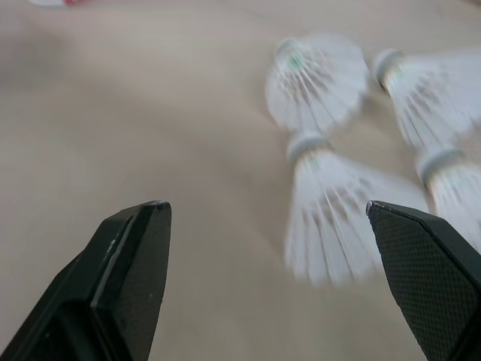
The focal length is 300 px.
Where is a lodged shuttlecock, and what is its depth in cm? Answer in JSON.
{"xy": [318, 78], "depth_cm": 20.3}
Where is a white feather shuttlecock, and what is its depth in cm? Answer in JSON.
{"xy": [331, 248], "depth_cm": 14.6}
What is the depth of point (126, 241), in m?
0.066
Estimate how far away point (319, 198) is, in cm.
16.3
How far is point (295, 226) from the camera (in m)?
0.155
